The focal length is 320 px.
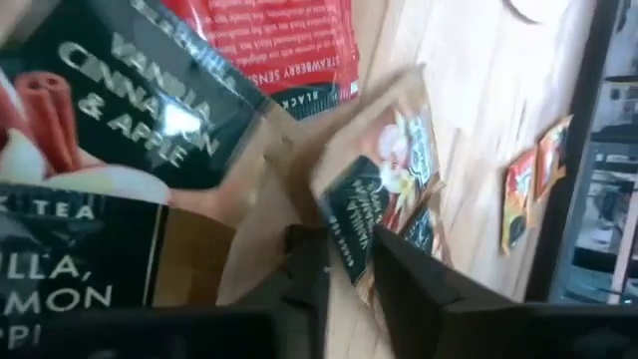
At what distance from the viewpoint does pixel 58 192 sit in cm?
5.9

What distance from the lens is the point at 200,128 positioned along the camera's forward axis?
7.5cm

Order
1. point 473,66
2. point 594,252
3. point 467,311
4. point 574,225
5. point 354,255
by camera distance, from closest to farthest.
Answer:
1. point 467,311
2. point 354,255
3. point 473,66
4. point 574,225
5. point 594,252

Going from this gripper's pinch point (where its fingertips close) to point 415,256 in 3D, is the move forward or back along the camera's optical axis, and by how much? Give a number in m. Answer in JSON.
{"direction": "back", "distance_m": 0.029}

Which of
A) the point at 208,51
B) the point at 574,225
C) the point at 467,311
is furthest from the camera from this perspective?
the point at 574,225

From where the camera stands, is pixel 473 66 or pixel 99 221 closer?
pixel 99 221

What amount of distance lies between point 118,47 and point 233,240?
0.051 metres

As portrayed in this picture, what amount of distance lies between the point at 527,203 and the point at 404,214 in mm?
207

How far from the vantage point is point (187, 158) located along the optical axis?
74mm

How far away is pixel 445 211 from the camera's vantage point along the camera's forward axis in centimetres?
17.4

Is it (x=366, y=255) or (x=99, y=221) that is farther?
(x=366, y=255)

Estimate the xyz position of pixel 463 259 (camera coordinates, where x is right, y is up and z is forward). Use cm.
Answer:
(9.0, -4.9, 20.3)

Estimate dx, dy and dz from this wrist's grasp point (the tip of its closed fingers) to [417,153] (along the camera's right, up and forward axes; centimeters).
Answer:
(3.1, 3.0, 2.8)

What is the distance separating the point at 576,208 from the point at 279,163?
39.0cm

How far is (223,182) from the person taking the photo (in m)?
0.082

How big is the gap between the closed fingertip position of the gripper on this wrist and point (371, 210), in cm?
1.4

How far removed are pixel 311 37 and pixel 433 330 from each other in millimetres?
78

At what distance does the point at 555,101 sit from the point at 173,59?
348 mm

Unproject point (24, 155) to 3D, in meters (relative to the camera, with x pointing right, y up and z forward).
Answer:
(-0.052, 0.005, 0.056)

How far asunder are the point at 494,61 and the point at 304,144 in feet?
0.499

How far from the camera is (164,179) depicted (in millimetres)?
72

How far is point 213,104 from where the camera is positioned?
0.248 ft

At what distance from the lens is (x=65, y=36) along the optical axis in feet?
0.185

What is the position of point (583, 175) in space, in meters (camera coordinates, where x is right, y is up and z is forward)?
(0.288, 0.007, 0.349)

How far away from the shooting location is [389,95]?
4.78 inches

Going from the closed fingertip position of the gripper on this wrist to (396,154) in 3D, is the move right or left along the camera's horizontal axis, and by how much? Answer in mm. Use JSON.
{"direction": "right", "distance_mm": 19}

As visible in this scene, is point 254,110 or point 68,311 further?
point 254,110
